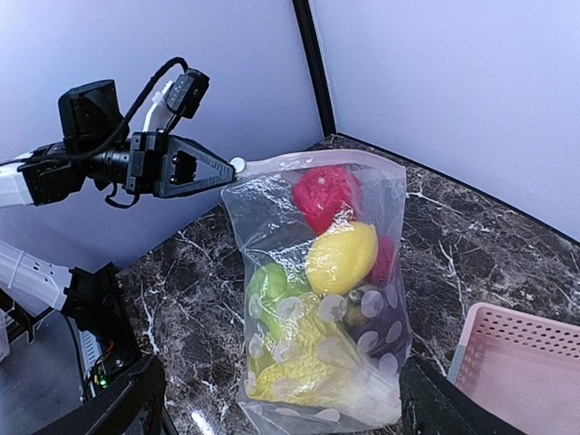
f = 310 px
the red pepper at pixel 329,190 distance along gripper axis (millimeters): 213
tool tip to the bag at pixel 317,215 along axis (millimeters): 204
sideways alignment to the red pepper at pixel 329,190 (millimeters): 44 right
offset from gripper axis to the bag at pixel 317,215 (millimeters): 33 right, then 37 down
